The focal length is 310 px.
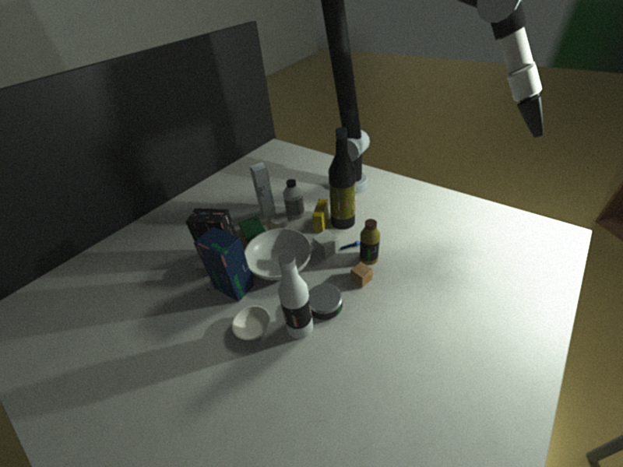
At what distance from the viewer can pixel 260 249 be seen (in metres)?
0.89

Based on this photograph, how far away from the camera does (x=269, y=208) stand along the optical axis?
39.59 inches

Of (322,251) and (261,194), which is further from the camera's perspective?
(261,194)

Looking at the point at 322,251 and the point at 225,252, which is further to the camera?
the point at 322,251

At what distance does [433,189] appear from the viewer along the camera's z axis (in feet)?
3.50

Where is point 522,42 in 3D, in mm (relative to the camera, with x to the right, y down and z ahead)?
(438, -396, 645)

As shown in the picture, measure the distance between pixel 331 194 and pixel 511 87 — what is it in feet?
1.57

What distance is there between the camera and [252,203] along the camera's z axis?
109.2 centimetres

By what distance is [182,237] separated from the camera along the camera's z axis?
0.99 metres

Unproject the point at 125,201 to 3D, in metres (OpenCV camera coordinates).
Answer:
(-0.610, -0.106, 1.023)

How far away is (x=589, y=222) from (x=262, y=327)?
6.525ft

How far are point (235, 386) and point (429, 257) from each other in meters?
0.57

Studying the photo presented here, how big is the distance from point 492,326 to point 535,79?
20.76 inches

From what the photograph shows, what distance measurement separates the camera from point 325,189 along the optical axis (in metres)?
1.12

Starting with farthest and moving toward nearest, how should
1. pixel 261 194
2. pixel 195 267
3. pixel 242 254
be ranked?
pixel 261 194, pixel 195 267, pixel 242 254

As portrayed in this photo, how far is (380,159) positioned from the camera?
96.23 inches

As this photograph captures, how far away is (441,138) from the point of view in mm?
2618

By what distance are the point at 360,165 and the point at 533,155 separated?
1987 mm

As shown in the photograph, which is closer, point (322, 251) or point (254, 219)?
point (322, 251)

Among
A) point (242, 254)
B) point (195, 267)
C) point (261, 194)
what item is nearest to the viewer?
point (242, 254)

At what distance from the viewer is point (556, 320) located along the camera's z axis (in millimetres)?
678

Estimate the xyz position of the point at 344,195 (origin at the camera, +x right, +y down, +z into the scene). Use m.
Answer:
(0.092, -0.105, 0.867)

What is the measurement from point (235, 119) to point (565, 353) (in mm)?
1243
